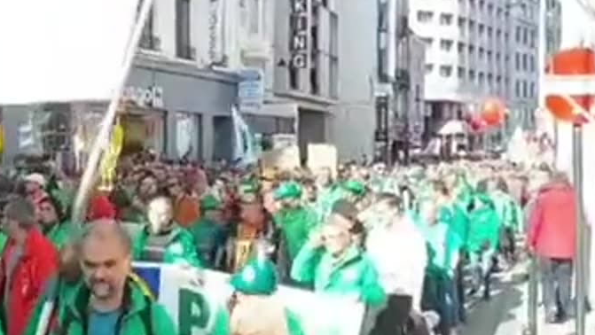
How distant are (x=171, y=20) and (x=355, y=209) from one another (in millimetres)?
24618

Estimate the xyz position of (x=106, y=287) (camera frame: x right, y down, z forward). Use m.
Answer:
(-0.73, 0.46, 5.19)

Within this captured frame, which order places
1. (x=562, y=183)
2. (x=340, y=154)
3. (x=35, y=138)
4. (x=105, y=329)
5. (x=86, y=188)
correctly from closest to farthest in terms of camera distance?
1. (x=105, y=329)
2. (x=86, y=188)
3. (x=562, y=183)
4. (x=35, y=138)
5. (x=340, y=154)

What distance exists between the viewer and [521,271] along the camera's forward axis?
22407 millimetres

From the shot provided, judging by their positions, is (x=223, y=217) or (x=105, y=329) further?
(x=223, y=217)

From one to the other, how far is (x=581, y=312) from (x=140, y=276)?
5.89 metres

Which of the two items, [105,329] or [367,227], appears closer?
[105,329]

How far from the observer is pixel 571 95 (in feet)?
36.3

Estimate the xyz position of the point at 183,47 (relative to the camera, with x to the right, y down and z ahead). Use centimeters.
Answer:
(-296, -314, 3556)

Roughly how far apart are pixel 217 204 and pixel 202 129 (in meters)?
24.2

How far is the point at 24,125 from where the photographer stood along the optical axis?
24.1 m

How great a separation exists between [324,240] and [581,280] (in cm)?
415

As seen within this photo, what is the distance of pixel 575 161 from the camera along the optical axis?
12736 mm

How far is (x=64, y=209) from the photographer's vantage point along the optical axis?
41.7ft

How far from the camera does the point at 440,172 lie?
24073 mm

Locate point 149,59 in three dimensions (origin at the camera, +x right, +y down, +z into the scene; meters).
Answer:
(-3.51, -2.56, 32.22)

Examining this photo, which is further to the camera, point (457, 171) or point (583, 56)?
point (457, 171)

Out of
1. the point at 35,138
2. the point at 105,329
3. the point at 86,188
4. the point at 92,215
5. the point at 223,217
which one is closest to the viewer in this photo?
the point at 105,329

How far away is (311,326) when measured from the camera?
338 inches

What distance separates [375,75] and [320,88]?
16438mm

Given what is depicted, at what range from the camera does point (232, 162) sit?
3339 centimetres

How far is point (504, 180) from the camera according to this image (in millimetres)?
25423

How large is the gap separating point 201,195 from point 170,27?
64.8 ft
